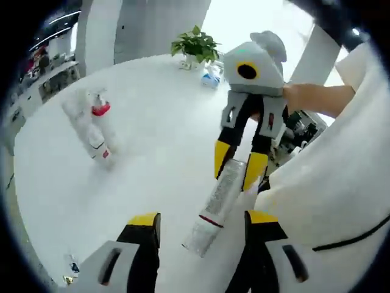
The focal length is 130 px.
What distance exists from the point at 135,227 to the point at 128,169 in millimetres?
219

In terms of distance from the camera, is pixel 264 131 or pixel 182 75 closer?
pixel 264 131

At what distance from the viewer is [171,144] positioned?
13.45 inches

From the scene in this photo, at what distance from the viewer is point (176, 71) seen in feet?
2.493

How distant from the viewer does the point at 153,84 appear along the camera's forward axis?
1.782ft

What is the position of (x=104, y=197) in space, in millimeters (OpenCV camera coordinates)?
(-201, 88, 203)

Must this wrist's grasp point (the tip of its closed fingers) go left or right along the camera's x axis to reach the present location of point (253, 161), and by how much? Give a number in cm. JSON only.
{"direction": "right", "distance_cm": 6.2}

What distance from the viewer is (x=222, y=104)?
578 millimetres

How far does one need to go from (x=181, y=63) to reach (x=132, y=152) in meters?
0.848

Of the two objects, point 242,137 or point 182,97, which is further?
point 182,97

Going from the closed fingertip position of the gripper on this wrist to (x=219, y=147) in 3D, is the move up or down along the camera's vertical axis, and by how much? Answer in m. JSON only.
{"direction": "up", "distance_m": 0.060}

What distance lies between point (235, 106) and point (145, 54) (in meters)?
3.041

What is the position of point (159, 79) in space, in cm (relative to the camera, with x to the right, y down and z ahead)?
(-23.0, -41.9, 60.2)

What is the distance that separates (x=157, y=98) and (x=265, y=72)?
1.481 ft

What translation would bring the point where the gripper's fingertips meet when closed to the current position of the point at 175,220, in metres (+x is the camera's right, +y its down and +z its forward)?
(-0.047, 0.078, 0.102)

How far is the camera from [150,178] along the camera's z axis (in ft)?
0.870

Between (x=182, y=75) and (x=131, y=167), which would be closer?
(x=131, y=167)

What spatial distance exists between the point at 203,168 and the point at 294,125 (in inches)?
62.95

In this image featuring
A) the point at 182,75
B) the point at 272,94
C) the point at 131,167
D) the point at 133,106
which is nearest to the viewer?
the point at 272,94

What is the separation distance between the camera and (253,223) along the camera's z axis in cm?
8.1

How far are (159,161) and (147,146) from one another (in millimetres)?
55

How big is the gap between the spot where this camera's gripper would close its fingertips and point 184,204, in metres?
0.143

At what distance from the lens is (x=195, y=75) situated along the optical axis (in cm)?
77.9

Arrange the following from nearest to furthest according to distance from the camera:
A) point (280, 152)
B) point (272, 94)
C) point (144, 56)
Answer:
1. point (272, 94)
2. point (280, 152)
3. point (144, 56)

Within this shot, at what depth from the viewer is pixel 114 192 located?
218 millimetres

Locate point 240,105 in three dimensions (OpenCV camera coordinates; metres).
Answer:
(0.055, -0.067, 0.161)

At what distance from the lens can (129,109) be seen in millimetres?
383
